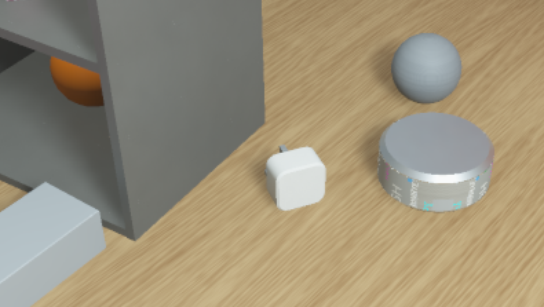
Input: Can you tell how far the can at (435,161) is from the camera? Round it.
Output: Its depth is about 66 centimetres.
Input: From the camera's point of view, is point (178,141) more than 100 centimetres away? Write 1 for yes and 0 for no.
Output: 0
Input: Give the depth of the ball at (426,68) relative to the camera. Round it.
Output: 74 centimetres.
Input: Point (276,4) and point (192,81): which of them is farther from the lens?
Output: Point (276,4) is farther.
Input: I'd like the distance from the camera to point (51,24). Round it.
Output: Around 61 centimetres.
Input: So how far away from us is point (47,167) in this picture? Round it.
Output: The camera is 71 centimetres from point (47,167).
